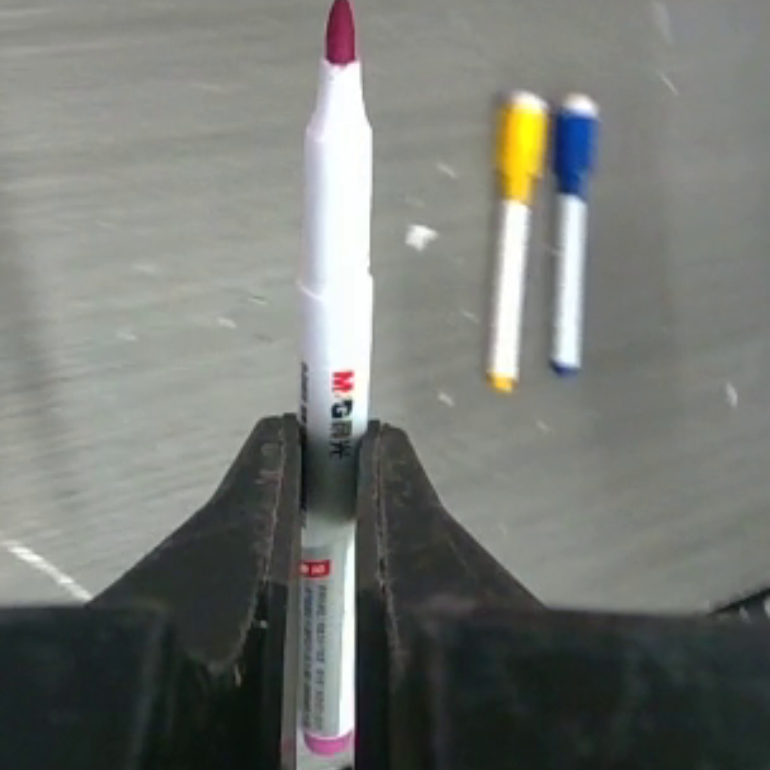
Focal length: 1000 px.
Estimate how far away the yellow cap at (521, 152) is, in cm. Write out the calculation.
True span ≈ 4.0 cm
Opposite edges: (515, 199), (529, 94)
Apparent span = sqrt((529 - 515)^2 + (199 - 94)^2) = 106 px
Depth = focal length * true span / apparent span = 1000 * 4.0 / 106 = 37.7 cm
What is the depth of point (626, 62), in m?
0.414
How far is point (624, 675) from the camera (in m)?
0.034
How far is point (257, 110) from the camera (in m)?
0.337
